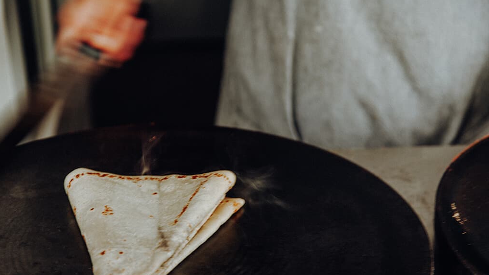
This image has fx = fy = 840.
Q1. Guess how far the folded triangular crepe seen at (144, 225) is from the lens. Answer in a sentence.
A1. I'd say 73.8 centimeters.

